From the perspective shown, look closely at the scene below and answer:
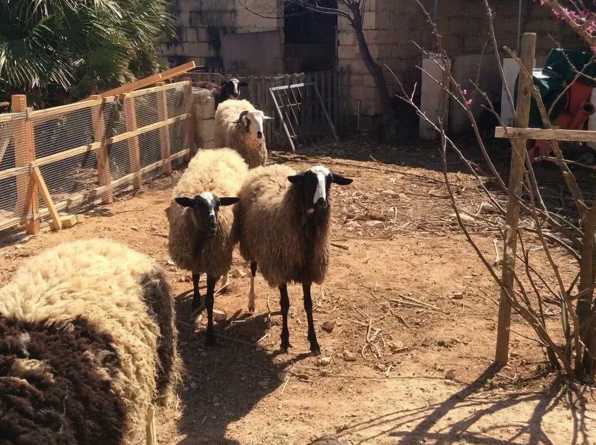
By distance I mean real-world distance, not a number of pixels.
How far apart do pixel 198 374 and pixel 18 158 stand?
14.5 ft

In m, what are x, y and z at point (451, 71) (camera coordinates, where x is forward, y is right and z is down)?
(15.28, 3.70, -3.64)

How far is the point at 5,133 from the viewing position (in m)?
8.02

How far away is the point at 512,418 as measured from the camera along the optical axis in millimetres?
4573

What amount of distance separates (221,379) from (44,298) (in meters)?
2.46

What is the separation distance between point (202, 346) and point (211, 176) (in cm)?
186

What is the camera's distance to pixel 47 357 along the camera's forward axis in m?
3.16

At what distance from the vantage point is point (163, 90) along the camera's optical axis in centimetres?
1198

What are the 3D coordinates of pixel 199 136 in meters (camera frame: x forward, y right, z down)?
(13.43, -2.08, -1.82)

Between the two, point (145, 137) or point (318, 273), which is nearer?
point (318, 273)

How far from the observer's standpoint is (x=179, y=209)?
21.6ft

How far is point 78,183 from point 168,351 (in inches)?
244

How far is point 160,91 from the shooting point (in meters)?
11.9

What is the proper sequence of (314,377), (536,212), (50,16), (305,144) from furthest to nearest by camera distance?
(305,144) → (50,16) → (314,377) → (536,212)

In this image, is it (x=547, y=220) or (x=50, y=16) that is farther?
(x=50, y=16)

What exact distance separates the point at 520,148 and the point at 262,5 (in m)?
14.1

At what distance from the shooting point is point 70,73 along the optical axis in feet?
36.4

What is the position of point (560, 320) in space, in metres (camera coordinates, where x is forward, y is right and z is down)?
(6.39, 2.64, 0.98)

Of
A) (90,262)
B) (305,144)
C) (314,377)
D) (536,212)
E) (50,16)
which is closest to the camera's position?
(90,262)

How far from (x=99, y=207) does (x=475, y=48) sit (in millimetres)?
12729

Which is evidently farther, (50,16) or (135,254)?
(50,16)

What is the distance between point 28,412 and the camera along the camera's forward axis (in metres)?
2.92

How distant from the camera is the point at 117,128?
35.2ft
